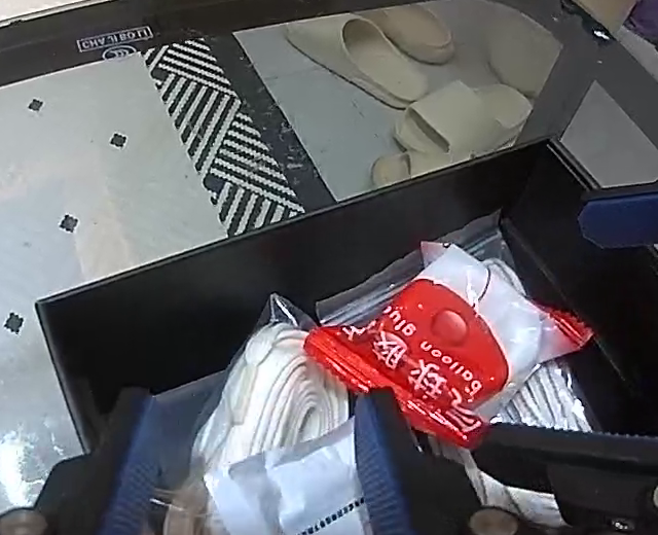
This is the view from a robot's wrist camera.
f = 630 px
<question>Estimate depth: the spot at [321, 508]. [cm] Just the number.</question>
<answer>16.0</answer>
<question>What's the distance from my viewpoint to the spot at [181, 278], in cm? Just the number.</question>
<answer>15.8</answer>
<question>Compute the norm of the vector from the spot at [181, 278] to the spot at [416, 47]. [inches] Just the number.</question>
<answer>37.2</answer>
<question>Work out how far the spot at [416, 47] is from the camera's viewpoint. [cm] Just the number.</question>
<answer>100.7</answer>
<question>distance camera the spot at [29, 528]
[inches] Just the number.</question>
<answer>2.9</answer>
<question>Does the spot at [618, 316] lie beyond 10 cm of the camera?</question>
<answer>Yes</answer>
